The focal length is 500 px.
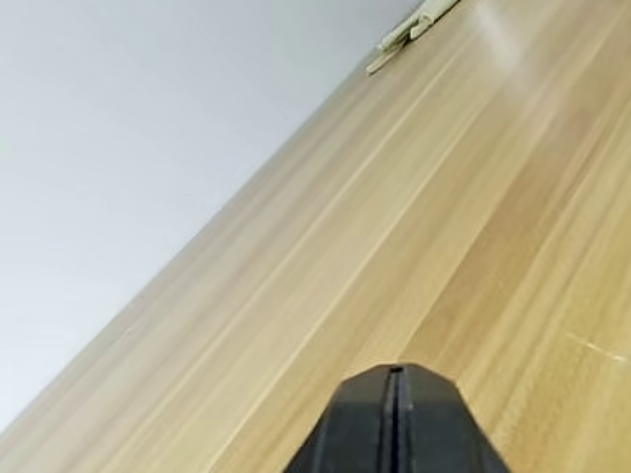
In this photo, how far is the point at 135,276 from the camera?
710mm

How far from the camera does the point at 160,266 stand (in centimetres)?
72.7

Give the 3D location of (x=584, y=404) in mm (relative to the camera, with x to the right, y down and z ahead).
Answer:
(73, 45, 123)

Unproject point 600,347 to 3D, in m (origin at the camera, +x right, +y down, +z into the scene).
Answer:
(0.084, 0.032, 0.134)

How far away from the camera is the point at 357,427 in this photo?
69 mm

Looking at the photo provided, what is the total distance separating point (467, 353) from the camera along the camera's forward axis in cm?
17.2

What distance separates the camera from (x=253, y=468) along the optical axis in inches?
8.06

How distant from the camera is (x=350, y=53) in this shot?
94.5 centimetres

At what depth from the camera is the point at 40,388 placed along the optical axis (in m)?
0.631

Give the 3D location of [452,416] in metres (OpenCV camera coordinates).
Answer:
(0.020, 0.026, 0.069)

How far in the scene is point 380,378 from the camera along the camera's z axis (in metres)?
0.083

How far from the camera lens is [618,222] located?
169 millimetres
